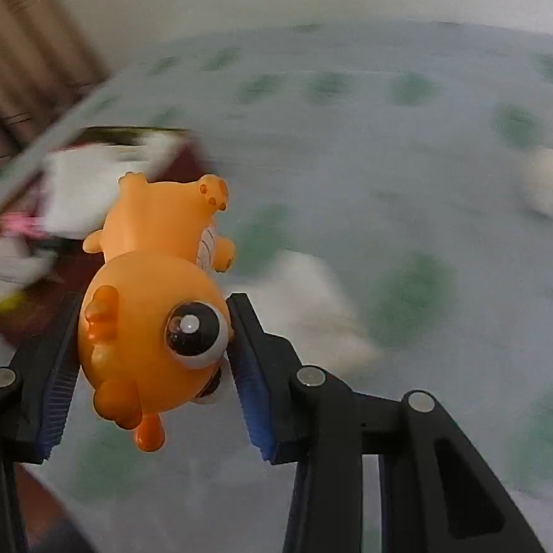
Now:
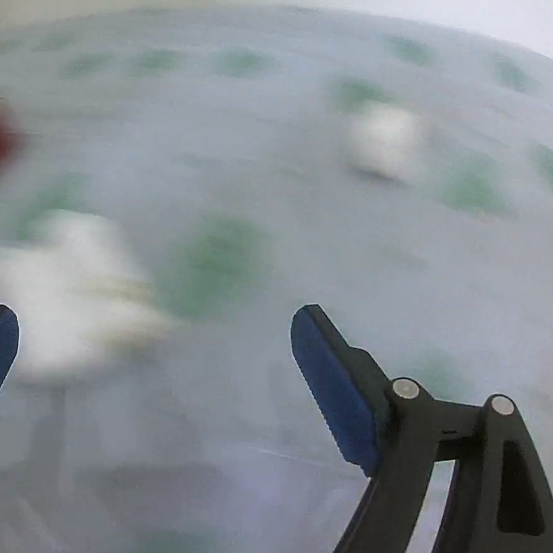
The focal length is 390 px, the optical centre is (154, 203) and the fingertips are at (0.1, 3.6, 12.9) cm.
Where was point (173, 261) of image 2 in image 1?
[376, 295]
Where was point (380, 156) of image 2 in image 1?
[549, 198]
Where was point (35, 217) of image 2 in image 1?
[252, 253]
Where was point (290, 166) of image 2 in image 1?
[469, 203]
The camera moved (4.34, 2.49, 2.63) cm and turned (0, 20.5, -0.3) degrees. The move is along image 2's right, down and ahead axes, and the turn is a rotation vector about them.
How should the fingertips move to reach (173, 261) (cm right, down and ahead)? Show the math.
In image 1: (376, 295)
Lens distortion: too large to triangulate
Depth ~ 21.2 cm
Right of the camera = (x - centre x) * depth / focal length = (173 - 154) * 21.2 / 390 = 1.0 cm
Down from the camera = (y - centre y) * depth / focal length = (261 - 203) * 21.2 / 390 = 3.2 cm
From the fingertips = (right, down, depth) - fingertips = (1.0, 3.2, 21.2) - (0.1, 3.6, 12.9) = (0.9, -0.4, 8.3) cm
Is that point where the fingertips would close? no
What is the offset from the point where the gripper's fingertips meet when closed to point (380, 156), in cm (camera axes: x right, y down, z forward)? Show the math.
In image 1: (549, 198)
Lens distortion: too large to triangulate
Depth ~ 23.3 cm
Right of the camera ~ 15.5 cm
Down from the camera ~ -3.2 cm
From the fingertips = (right, down, depth) - fingertips = (15.5, -3.2, 23.3) - (0.1, 3.6, 12.9) = (15.4, -6.8, 10.4) cm
Is that point where the fingertips would close? no
